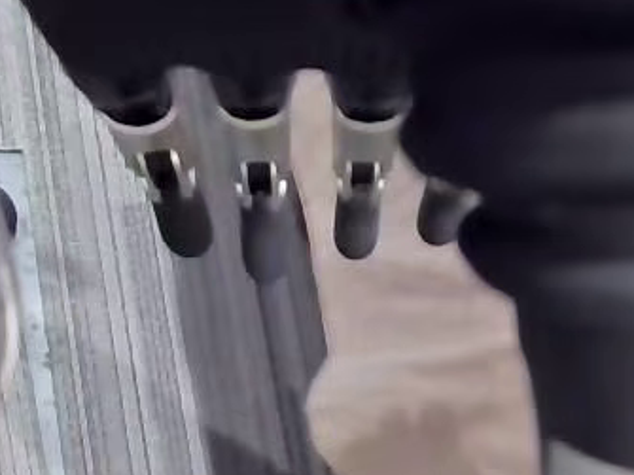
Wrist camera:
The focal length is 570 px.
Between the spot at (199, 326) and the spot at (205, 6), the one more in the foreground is the spot at (205, 6).
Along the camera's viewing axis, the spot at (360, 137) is 14.4 cm out.
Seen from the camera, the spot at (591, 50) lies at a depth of 5.3 cm.
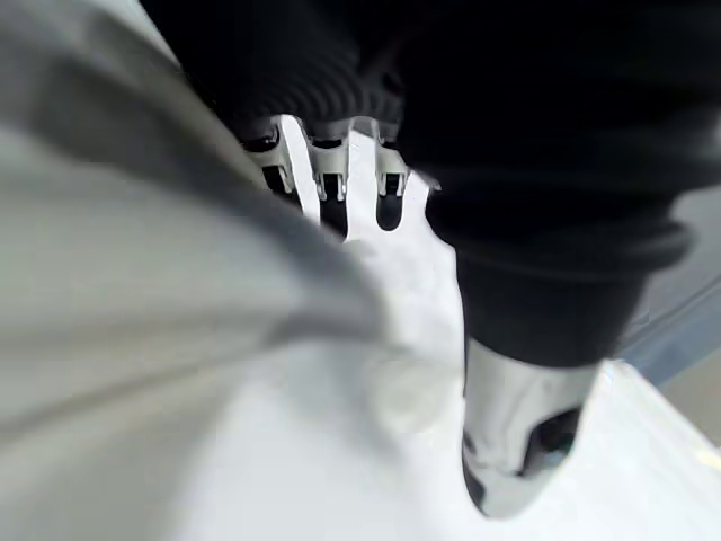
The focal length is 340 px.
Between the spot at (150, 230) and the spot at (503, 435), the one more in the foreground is the spot at (503, 435).
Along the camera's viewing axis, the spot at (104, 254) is 10.5 cm out.
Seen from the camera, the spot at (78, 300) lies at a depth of 9.7 cm.
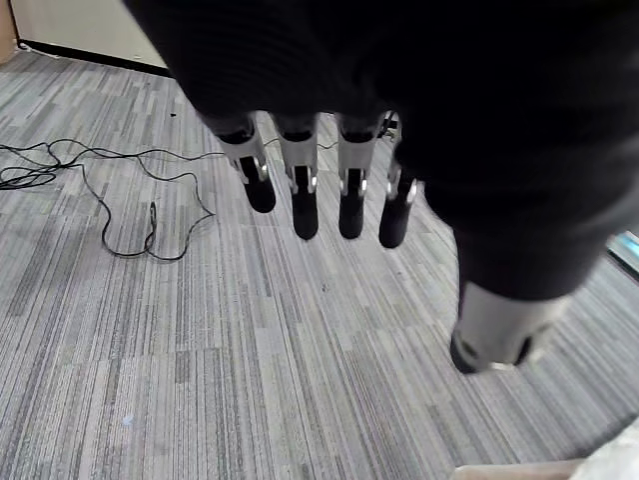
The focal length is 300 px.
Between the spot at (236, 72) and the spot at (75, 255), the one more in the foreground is the spot at (236, 72).
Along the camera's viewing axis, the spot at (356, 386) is 69.3 cm out.
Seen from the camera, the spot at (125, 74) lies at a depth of 158.5 cm.
